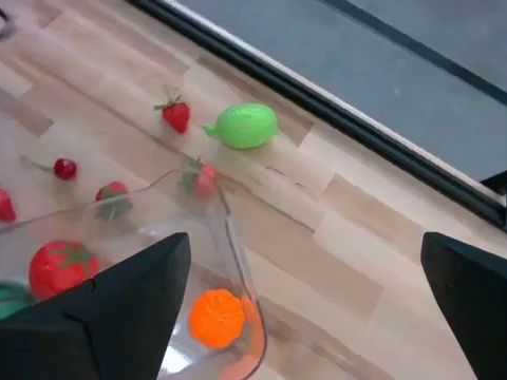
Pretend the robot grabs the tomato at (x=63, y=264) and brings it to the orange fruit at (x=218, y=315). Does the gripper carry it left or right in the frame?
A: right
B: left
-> A
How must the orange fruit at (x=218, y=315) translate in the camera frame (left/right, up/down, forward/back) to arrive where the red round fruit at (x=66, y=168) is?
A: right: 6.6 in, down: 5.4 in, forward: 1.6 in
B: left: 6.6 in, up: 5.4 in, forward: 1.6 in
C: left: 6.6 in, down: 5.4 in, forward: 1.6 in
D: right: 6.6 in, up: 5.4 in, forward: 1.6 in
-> B
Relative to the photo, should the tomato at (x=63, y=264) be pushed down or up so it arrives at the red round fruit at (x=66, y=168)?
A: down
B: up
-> B
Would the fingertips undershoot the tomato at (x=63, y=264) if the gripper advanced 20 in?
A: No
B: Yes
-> A
